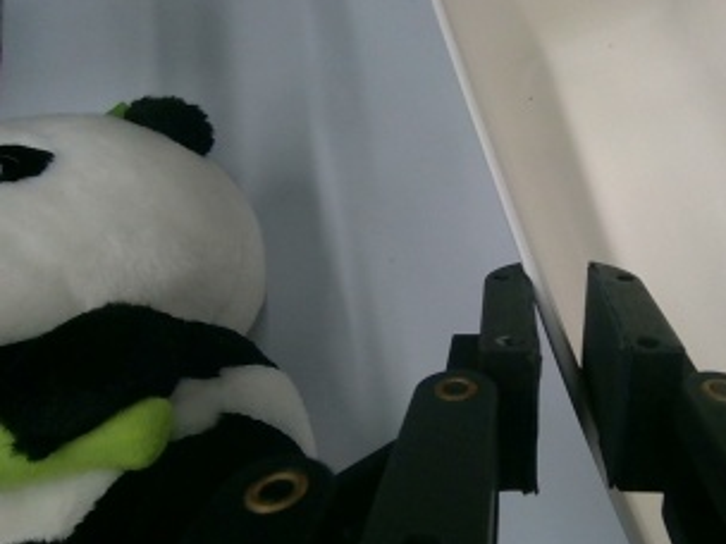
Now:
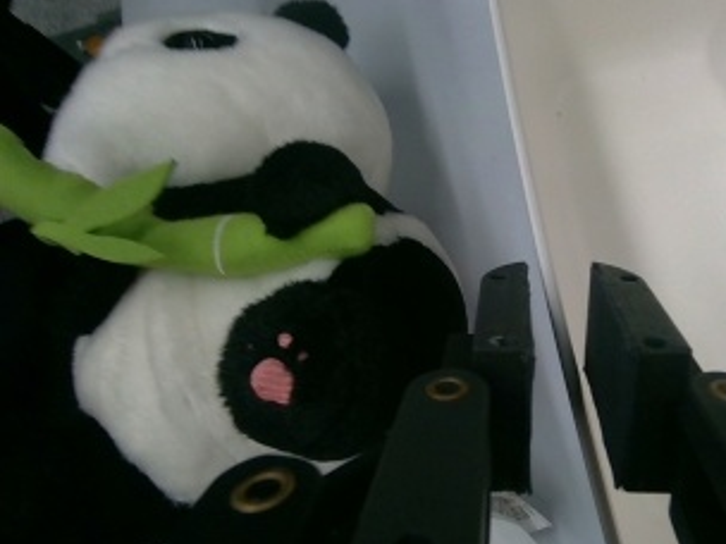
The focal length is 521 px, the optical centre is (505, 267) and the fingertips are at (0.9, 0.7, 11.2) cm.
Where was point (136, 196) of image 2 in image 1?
out of view
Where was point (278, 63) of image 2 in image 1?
[94, 195]
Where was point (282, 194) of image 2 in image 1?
[32, 408]
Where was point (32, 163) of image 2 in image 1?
out of view
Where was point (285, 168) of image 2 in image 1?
[35, 376]
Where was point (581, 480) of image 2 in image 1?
out of view
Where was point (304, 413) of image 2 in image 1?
out of view
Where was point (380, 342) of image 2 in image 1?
out of view
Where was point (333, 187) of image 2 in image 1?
[107, 391]
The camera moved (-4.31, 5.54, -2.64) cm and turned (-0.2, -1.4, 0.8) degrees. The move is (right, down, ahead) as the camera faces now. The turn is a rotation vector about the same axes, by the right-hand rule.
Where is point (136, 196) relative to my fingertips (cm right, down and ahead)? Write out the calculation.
In image 1: out of view, so can't triangulate
Depth by eye ≈ 13.9 cm
Right of the camera ≈ -10.0 cm
Down from the camera ≈ -1.9 cm
From the fingertips = (right, down, depth) - fingertips = (-10.0, -1.9, 13.9) - (0.9, 0.7, 11.2) = (-10.9, -2.6, 2.7) cm
Between the fingers? no
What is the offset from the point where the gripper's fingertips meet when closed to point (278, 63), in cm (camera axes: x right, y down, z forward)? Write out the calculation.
In image 1: (94, 195)
Lens distortion: small
With the camera's turn undone = (94, 195) rotated by (0.2, 1.4, -0.8) degrees = (113, 200)
Shift in x = 113 - 278 = -165 px
Pixels from centre = 113 - 505 = -392 px
Depth = (focal length * move right - pixels from centre * move ahead) / shift = (521 * (-4.31) - (-392) * (-2.64)) / (-165) = (-2245.51 - 1034.88) / (-165) = -3280.39 / (-165) = 19.9 cm
Right of the camera ≈ -8.8 cm
Down from the camera ≈ -7.9 cm
From the fingertips = (right, down, depth) - fingertips = (-8.8, -7.9, 19.9) - (0.9, 0.7, 11.2) = (-9.7, -8.6, 8.7) cm
Between the fingers? no
